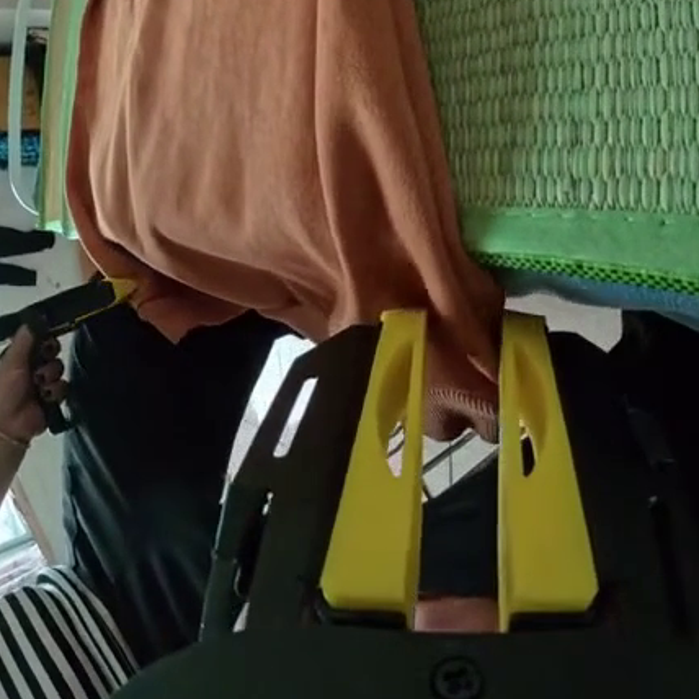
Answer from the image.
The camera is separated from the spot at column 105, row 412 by 48.8 centimeters.
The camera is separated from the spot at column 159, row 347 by 50.4 centimeters.
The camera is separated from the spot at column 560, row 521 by 6.5 centimeters.
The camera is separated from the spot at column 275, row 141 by 21.1 centimeters.
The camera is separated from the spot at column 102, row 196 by 43.1 centimeters.
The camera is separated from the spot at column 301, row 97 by 18.7 centimeters.
